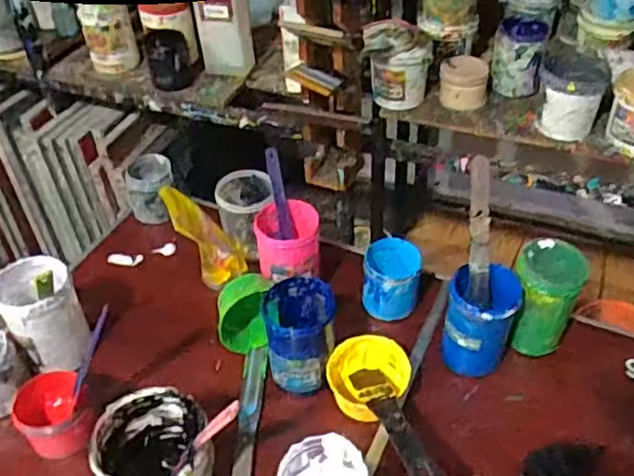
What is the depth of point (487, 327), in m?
0.892
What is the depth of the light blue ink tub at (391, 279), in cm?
100.6
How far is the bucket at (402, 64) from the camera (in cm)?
129.0
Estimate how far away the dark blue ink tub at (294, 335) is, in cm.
89.3
